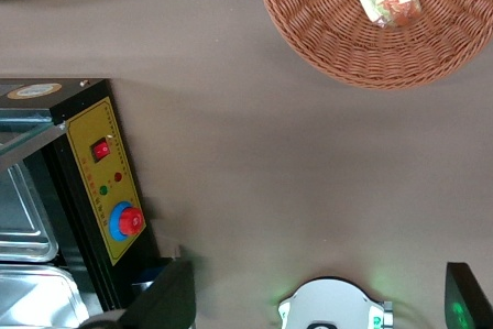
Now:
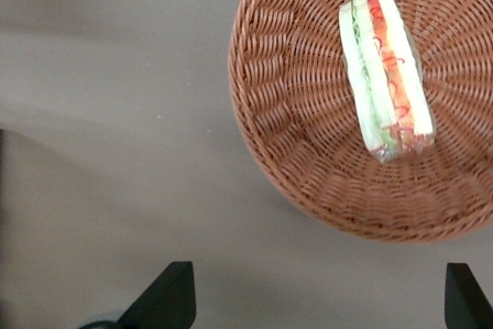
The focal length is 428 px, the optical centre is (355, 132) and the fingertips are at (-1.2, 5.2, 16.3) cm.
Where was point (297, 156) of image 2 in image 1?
[325, 43]
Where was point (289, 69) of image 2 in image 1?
out of view
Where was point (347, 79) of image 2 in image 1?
out of view
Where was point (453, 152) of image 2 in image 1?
[439, 12]
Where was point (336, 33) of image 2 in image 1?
out of view
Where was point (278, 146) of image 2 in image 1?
[310, 39]
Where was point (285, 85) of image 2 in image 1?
out of view
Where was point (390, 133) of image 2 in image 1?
[384, 7]
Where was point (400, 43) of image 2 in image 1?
out of view
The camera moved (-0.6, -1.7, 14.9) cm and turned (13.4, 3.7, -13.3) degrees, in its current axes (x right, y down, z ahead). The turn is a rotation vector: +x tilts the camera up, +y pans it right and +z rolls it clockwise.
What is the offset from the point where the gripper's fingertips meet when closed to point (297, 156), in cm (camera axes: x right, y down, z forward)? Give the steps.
In image 1: (325, 43)
Lens distortion: small
Corrected for the turn = (325, 43) rotated by (-13.4, -3.7, 13.3) degrees = (308, 136)
Parallax in y = 136 − 156 = -20 px
Pixels from centre = 136 − 132 = 4 px
Depth = (focal length × move down − pixels from centre × move ahead) ÷ parallax = (428 × (-1.7) − 4 × 14.9) ÷ (-20) = (-727.6 − 59.6) ÷ (-20) = -787.2 ÷ (-20) = 39.4 cm
Right of the camera = (x − centre x) × depth ÷ focal length = (297 − 355) × 39.4 ÷ 428 = -5.3 cm
Down from the camera = (y − centre y) × depth ÷ focal length = (156 − 132) × 39.4 ÷ 428 = 2.2 cm
Offset = (right, down, depth) − fingertips = (-5.3, 2.2, 39.4) − (-1.2, 5.2, 16.3) = (-4.1, -3.0, 23.1) cm
Between the fingers? no
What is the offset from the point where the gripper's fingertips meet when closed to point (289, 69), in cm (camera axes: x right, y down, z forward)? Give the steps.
In image 1: out of view, so can't triangulate
Estimated depth ≈ 40.2 cm
Right of the camera = (x − centre x) × depth ÷ focal length = (289 − 355) × 40.2 ÷ 428 = -6.2 cm
Down from the camera = (y − centre y) × depth ÷ focal length = (69 − 132) × 40.2 ÷ 428 = -5.9 cm
Offset = (right, down, depth) − fingertips = (-6.2, -5.9, 40.2) − (-1.2, 5.2, 16.3) = (-5.0, -11.1, 23.9) cm
Between the fingers? no
